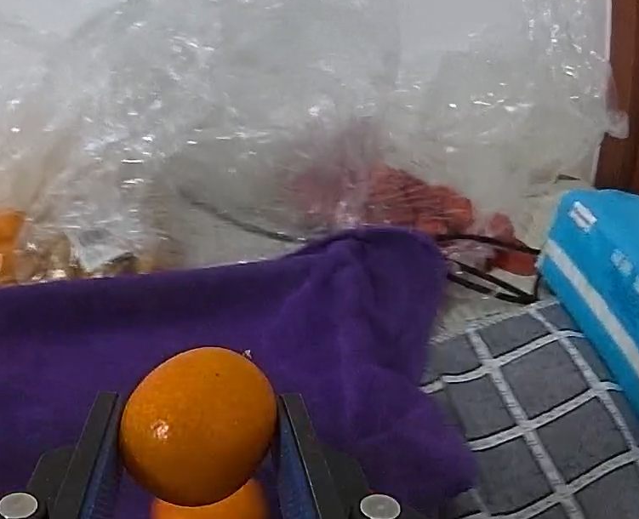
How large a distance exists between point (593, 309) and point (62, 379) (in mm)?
279

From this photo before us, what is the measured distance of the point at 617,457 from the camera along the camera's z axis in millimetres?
192

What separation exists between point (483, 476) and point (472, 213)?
0.181m

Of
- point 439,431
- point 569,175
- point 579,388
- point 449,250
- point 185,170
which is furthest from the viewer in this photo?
point 569,175

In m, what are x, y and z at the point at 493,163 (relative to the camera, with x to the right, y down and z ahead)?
(0.130, -0.069, 0.367)

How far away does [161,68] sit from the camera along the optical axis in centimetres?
26.0

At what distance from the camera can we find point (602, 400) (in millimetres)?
216

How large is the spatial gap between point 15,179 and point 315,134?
0.712ft

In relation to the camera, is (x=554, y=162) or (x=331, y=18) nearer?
(x=331, y=18)

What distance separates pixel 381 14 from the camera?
21.6 centimetres

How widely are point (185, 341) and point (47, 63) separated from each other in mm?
222

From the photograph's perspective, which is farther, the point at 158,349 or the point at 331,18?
the point at 158,349

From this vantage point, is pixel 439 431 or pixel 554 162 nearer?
pixel 439 431

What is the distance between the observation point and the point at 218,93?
261 millimetres

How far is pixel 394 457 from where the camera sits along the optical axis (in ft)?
0.561

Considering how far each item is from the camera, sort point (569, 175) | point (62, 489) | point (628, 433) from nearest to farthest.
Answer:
1. point (62, 489)
2. point (628, 433)
3. point (569, 175)

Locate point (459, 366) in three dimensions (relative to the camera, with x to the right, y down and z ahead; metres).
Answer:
(0.072, 0.052, 0.255)

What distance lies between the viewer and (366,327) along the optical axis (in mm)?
234

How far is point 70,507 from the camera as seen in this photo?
6.9 centimetres

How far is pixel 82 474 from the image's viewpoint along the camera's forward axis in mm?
78

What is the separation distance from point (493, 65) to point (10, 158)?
358mm

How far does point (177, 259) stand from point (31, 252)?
9.3cm

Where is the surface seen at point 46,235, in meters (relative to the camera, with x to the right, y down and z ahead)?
(-0.167, -0.016, 0.292)
